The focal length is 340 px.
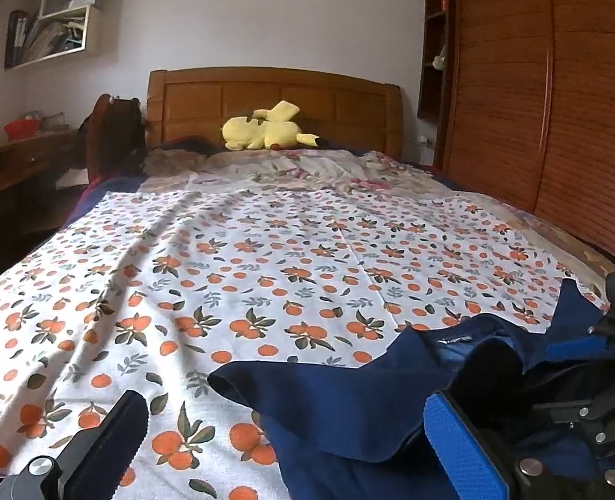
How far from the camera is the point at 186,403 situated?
0.256 m

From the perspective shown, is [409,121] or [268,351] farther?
[409,121]

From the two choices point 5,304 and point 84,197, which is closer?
point 5,304

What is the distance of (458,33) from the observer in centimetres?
145.5

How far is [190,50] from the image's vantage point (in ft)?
5.465

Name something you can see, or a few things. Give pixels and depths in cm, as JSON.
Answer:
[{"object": "dark bag", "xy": [116, 138], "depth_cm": 119.5}, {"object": "wooden headboard", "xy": [271, 98], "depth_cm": 178.9}, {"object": "bed", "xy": [233, 268], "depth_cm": 52.7}, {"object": "red bowl", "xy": [22, 129], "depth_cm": 127.9}, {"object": "orange-printed sheet", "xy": [205, 313], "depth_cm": 40.0}, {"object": "yellow plush toy", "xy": [263, 132], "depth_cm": 164.8}]

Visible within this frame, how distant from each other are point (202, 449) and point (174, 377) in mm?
82

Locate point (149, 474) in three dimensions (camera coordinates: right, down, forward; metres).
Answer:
(-0.111, 0.155, 0.183)

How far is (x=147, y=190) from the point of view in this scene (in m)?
1.045

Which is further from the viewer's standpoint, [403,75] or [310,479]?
[403,75]

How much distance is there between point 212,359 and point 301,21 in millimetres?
2070

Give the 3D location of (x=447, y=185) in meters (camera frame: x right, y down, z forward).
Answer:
(0.650, -0.316, 1.485)

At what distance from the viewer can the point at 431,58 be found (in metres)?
1.887

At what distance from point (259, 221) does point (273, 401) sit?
22.14 inches

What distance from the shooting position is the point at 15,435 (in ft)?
0.568

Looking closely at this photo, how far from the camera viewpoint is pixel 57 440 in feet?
0.612

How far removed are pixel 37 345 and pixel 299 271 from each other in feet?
1.303

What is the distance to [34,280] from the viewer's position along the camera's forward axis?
428mm
